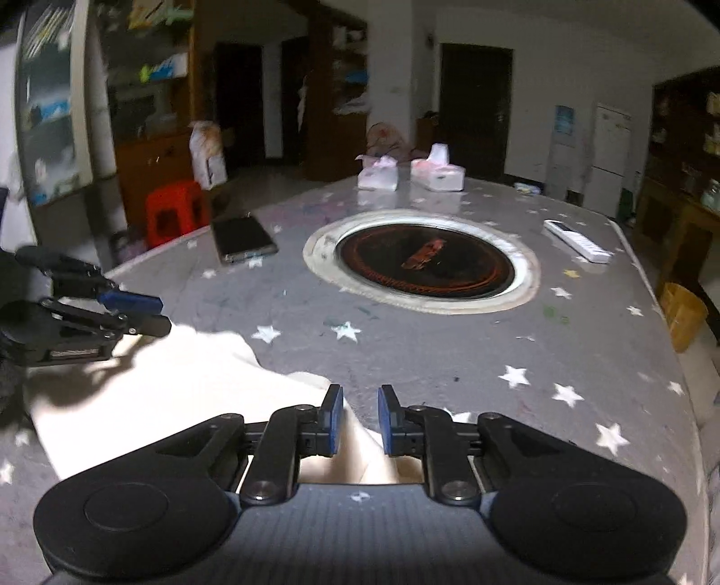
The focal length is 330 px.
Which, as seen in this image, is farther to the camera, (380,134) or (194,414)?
(380,134)

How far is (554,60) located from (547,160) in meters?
1.501

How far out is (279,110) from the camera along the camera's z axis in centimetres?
408.2

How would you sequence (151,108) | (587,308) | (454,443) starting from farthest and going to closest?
(151,108)
(587,308)
(454,443)

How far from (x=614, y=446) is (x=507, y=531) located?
0.208 meters

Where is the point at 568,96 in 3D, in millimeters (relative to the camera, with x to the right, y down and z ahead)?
(2771, -2855, 3089)

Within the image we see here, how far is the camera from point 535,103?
3414 millimetres

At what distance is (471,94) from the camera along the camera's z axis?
3.784 meters

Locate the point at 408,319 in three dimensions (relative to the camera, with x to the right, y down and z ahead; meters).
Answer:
(0.044, 0.007, 0.295)

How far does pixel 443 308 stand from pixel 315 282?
5.25 inches

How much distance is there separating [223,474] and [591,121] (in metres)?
4.990

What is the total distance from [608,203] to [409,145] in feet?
8.659

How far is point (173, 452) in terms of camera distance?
6.7 centimetres

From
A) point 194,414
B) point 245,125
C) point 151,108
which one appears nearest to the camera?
point 194,414

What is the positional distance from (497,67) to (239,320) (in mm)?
5007

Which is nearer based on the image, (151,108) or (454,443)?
(454,443)

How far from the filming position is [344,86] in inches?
126.83

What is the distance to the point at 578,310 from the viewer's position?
0.312 m

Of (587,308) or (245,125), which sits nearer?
(587,308)

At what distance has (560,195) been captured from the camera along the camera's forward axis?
3.771m

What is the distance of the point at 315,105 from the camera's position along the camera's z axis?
3.379 m

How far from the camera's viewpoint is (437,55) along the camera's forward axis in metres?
3.526

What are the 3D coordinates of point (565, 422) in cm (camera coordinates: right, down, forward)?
(14.4, 7.8, 19.3)
